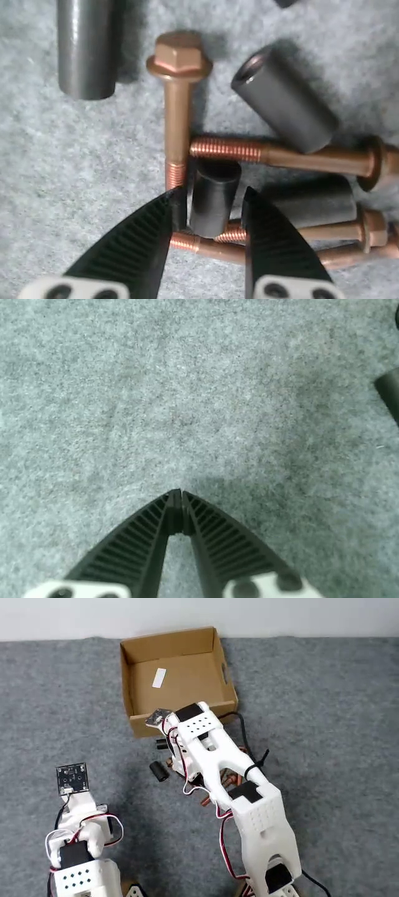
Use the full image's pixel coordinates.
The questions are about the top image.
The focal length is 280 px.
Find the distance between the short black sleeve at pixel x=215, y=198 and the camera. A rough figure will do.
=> About 11 centimetres.
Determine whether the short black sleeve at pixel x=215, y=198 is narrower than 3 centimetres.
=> Yes.
